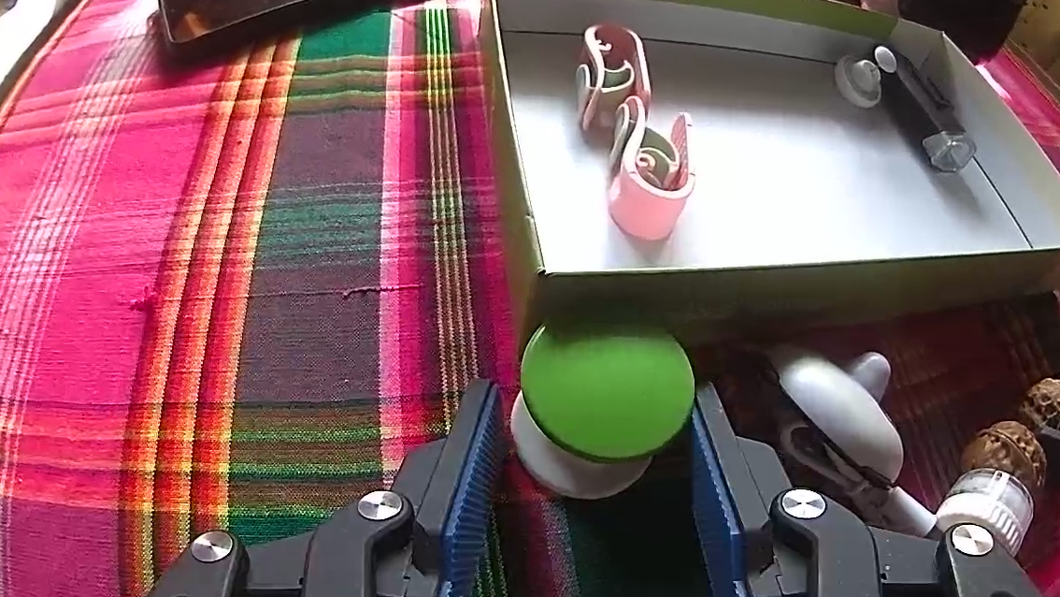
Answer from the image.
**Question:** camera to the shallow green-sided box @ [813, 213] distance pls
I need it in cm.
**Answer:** Approximately 19.0 centimeters.

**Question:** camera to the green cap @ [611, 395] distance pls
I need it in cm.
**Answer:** Approximately 10.4 centimeters.

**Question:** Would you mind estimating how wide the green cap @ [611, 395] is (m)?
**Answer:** Approximately 0.032 meters.

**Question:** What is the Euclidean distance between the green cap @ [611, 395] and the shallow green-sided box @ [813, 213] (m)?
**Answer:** Approximately 0.121 meters.

